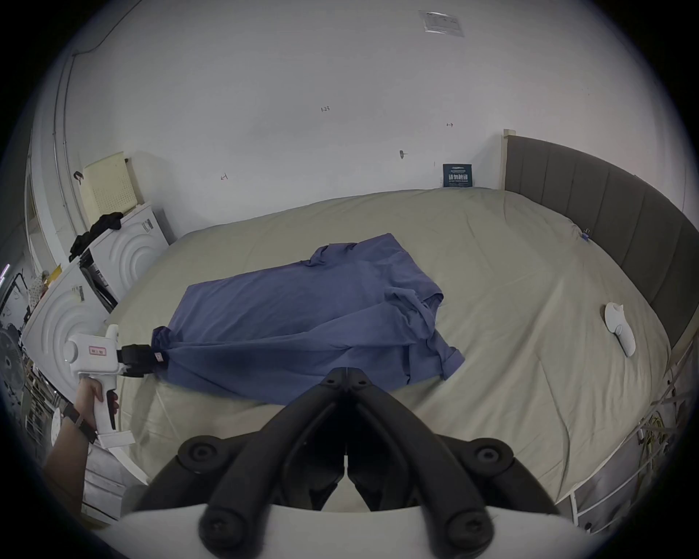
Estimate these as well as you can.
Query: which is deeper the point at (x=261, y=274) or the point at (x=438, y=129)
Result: point at (x=438, y=129)
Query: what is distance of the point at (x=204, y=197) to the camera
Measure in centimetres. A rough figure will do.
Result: 103
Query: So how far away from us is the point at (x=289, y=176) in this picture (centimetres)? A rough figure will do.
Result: 98
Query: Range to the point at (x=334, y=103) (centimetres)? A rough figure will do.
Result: 75
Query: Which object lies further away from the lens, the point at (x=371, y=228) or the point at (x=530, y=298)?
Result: point at (x=371, y=228)
